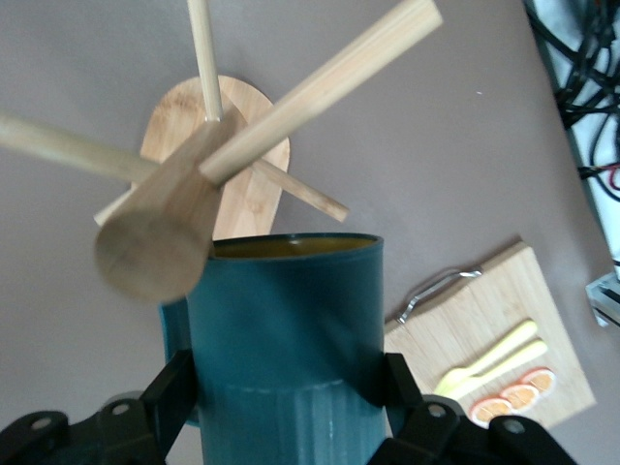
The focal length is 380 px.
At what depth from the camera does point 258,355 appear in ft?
0.39

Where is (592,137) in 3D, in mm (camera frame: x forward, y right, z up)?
(407, 305, 109)

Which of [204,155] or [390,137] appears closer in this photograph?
[204,155]

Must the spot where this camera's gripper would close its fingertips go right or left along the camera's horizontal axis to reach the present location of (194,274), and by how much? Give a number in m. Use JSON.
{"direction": "left", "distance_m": 0.021}

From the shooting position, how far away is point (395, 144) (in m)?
0.38

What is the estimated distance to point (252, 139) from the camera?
0.12 m

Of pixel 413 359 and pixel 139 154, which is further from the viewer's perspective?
pixel 413 359

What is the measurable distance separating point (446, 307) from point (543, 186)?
0.18m

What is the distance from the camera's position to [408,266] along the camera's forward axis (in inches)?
17.24

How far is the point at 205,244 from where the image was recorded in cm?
10.2

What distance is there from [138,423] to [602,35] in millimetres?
474

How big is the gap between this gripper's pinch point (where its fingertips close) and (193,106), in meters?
0.26

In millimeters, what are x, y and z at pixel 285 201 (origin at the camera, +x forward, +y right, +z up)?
(384, -28, 36)

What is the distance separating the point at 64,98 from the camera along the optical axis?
323 mm

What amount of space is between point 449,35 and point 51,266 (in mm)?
451

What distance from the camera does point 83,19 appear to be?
0.991 ft

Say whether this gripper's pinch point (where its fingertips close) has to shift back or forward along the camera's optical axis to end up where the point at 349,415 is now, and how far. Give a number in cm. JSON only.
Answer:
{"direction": "back", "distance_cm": 3.6}

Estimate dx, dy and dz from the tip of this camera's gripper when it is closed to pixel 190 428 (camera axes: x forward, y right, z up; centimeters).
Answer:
(33.0, -15.2, -19.3)

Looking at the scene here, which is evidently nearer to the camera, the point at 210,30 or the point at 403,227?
the point at 210,30

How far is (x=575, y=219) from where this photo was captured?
0.44m

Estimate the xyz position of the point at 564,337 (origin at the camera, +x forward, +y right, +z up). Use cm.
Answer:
(49.7, 33.6, -13.5)

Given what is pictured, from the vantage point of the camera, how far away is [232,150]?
12.2 cm

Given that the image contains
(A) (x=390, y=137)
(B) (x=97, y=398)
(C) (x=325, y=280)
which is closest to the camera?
(C) (x=325, y=280)

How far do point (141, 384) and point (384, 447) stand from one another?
17.72 inches

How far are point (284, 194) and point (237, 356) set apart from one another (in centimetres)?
27.3

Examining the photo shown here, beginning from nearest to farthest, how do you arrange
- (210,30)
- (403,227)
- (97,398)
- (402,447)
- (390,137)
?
(402,447)
(210,30)
(390,137)
(403,227)
(97,398)

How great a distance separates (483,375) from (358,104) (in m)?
0.39
